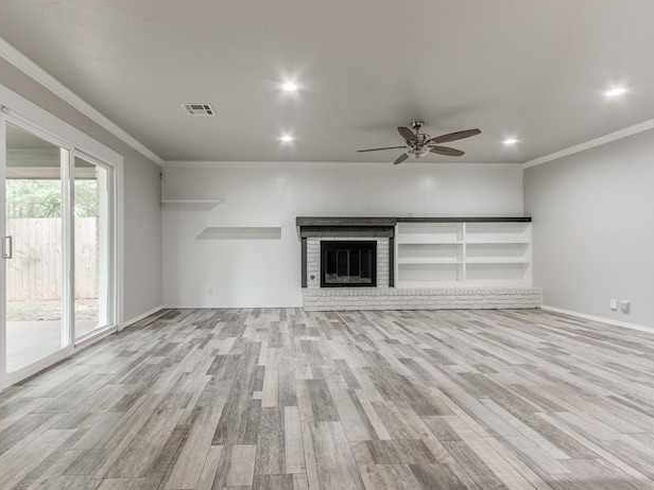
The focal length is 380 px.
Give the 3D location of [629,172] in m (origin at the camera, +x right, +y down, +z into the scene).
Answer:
(4.04, -0.97, 5.07)

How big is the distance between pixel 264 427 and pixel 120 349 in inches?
103

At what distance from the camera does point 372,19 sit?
254cm

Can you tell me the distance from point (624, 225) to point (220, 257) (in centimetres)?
630

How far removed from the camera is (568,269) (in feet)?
20.2

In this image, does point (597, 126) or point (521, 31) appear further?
point (597, 126)

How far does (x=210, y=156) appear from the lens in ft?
21.5

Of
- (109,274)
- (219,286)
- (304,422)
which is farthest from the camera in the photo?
(219,286)

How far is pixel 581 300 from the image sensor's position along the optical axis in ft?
19.3

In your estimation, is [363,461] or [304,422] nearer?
[363,461]

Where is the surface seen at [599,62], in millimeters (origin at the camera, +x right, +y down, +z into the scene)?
(2276, -1530, 3164)

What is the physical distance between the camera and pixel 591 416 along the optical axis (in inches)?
92.9

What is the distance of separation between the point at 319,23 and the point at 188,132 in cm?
313

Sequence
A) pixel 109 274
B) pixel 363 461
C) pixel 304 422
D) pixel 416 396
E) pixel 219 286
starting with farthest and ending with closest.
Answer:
1. pixel 219 286
2. pixel 109 274
3. pixel 416 396
4. pixel 304 422
5. pixel 363 461

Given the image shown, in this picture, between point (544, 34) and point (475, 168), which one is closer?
point (544, 34)

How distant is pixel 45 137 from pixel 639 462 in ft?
15.9

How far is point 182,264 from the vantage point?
6.93 metres

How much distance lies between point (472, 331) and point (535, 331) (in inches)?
31.2

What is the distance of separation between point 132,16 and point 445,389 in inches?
133

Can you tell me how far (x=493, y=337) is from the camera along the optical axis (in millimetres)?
4541

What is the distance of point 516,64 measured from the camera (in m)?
3.20

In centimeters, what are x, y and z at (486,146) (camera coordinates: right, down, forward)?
(252, -155, 599)

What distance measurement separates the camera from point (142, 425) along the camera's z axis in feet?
7.40
